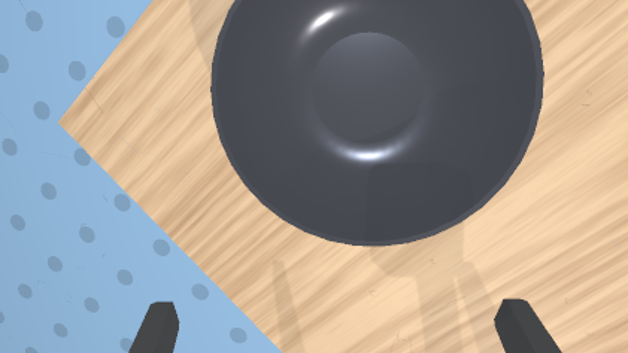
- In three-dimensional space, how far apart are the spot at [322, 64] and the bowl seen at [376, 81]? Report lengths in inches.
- 1.3 inches
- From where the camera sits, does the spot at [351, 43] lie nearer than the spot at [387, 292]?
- yep
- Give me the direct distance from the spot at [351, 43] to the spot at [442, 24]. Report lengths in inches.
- 1.9 inches
